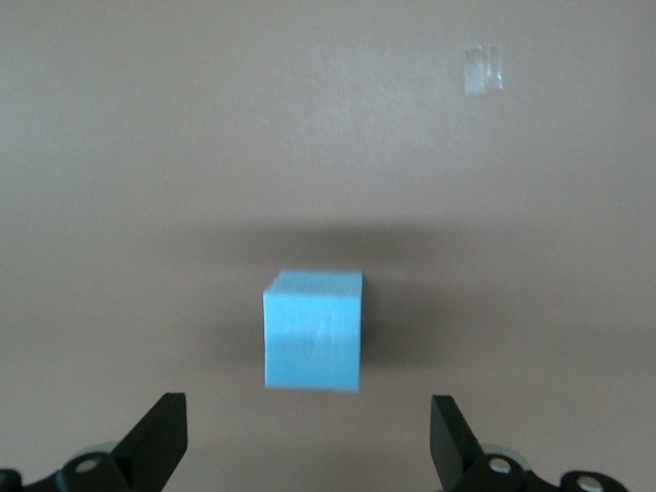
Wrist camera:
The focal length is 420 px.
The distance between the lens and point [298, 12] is 0.267 m.
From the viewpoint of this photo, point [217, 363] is 0.327 m away.
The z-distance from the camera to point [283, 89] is 0.279 m.
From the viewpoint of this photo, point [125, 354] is 0.334 m away.
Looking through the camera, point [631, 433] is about 0.303 m away.
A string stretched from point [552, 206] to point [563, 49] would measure 0.100 m.
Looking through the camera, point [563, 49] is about 0.256 m away.
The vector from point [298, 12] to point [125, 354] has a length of 0.286 m.
